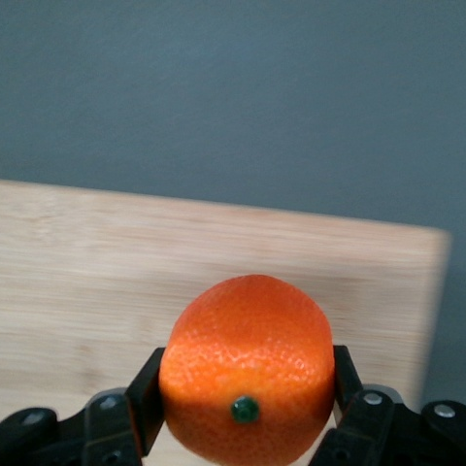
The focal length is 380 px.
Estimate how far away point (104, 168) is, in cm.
22.6
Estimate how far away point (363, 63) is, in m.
0.226
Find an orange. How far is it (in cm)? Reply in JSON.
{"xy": [246, 376], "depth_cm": 11.8}
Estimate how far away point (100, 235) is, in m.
0.222
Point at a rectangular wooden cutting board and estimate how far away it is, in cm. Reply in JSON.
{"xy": [80, 277], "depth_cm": 22.5}
